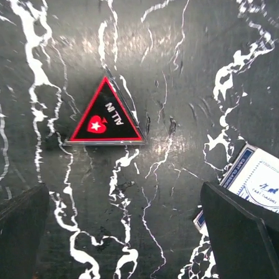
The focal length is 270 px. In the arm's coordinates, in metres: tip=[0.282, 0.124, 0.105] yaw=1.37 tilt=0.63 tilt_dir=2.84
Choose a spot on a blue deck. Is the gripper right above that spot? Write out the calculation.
Blue deck: pixel (269, 186)
Going straight down, the gripper lands at: (118, 149)
Gap right in the image ≈ 0.135 m
Gap up in the image ≈ -0.033 m
Image right, in the arm's axes = (cos(yaw), sin(yaw)) = (cos(1.37), sin(1.37)) = (0.199, 0.980)
Image up, in the arm's axes = (-sin(yaw), cos(yaw)) = (-0.980, 0.199)
Move = gap right * image right + gap up * image up = 0.135 * (0.199, 0.980) + (-0.033) * (-0.980, 0.199) = (0.059, 0.126) m
Target = tip + move = (0.282, 0.124) + (0.059, 0.126) = (0.341, 0.250) m
Length of the move = sqrt(0.059^2 + 0.126^2) = 0.139 m
Lined up (within 0.02 m)? 0.139 >= 0.02, so no
